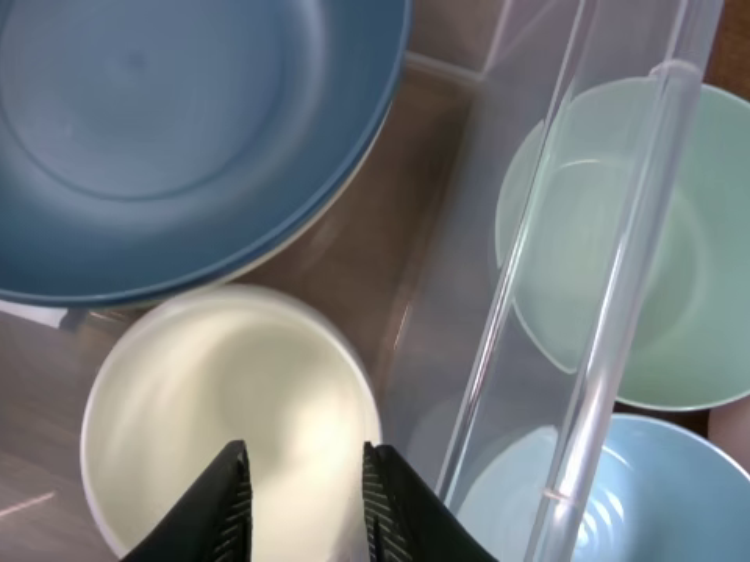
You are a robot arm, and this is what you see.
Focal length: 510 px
> Which way is the light blue bowl at x=680, y=509, left or right of the gripper jaws?
right
> How far should the end effector advance along its axis to be level with the light blue bowl at x=680, y=509? (Unit: mm) Digits only.
72
> Which way in the onboard image, up or down, gets the tool pointing at the light blue bowl at x=680, y=509?
down
